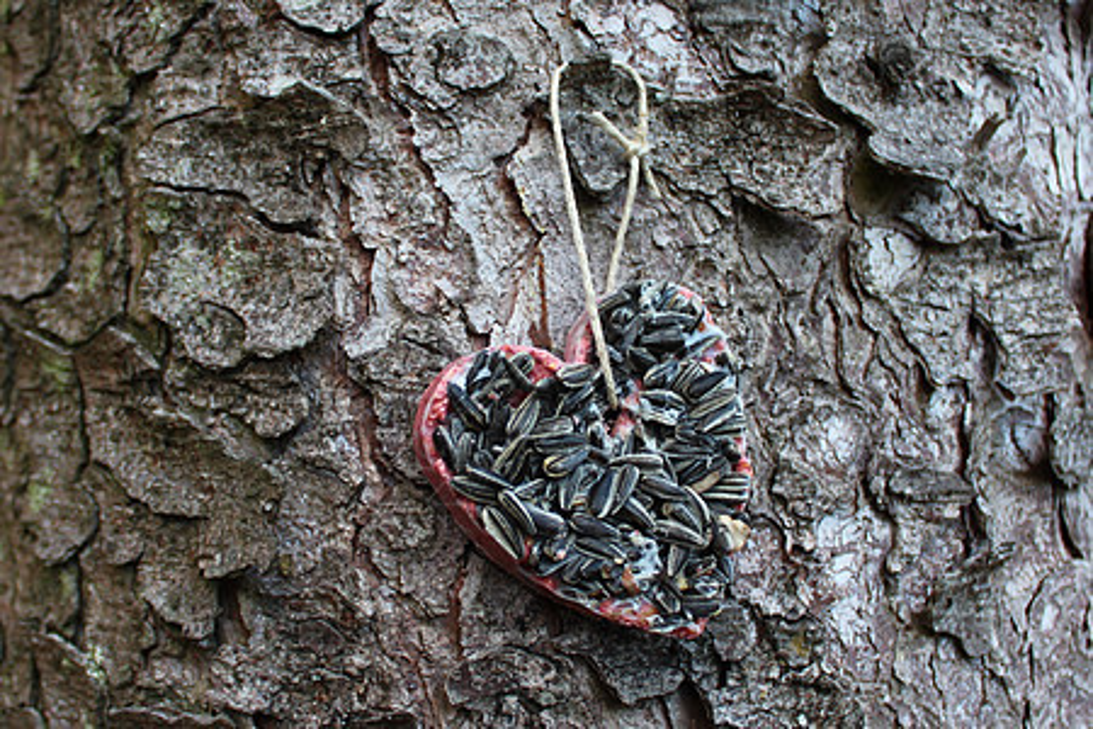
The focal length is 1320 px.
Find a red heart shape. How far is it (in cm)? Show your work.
Location: (623, 428)
Opposite edges: (445, 368), (727, 552)
Apparent size = √((727 - 445)² + (552 - 368)²) = 337 px
Real size ≈ 8.2 cm
Depth = focal length × real size / apparent size = 1320 × 8.2 / 337 = 32.1 cm
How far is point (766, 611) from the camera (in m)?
0.344
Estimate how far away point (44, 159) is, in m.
0.389
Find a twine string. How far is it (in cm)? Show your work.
Location: (627, 207)
Opposite edges: (610, 404), (613, 61)
Apparent size = √((613 - 610)² + (404 - 61)²) = 343 px
Real size ≈ 8.9 cm
Depth = focal length × real size / apparent size = 1320 × 8.9 / 343 = 34.3 cm
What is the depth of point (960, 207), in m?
0.374
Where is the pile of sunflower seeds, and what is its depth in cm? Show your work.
Location: (606, 475)
Opposite edges: (496, 351), (725, 596)
Apparent size = √((725 - 496)² + (596 - 351)²) = 335 px
Real size ≈ 8.3 cm
Depth = focal length × real size / apparent size = 1320 × 8.3 / 335 = 32.7 cm
